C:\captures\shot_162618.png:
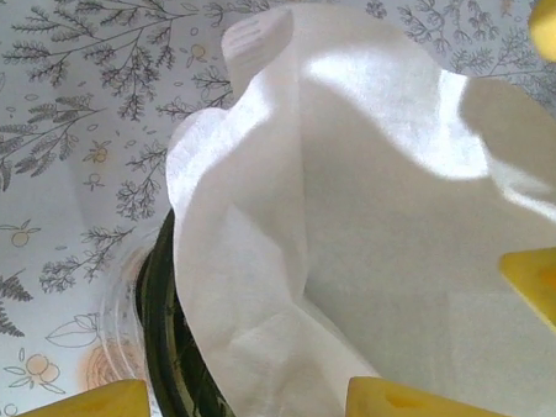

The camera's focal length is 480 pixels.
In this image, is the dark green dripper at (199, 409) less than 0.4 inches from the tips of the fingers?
No.
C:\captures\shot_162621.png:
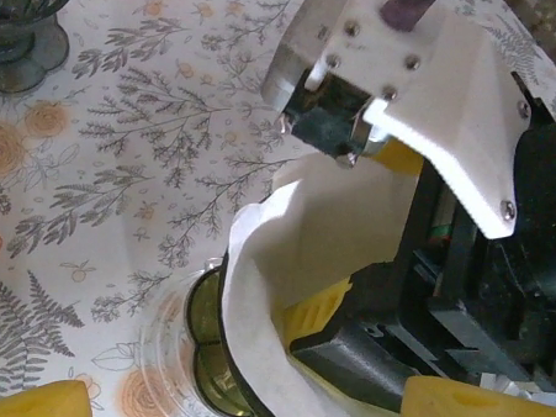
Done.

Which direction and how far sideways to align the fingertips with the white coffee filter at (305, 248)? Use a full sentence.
To be in line with the white coffee filter at (305, 248), the fingertips should slide 0.9 inches to the right.
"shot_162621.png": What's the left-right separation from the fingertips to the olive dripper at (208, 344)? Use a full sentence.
For the fingers to line up with the olive dripper at (208, 344), the hand should shift 0.6 inches to the left.
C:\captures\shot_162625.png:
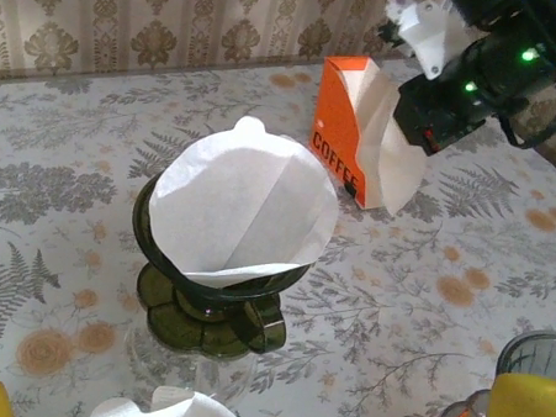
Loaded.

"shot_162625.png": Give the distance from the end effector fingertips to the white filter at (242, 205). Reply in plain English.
Straight-line range from the fingertips to the white filter at (242, 205): 8.4 inches.
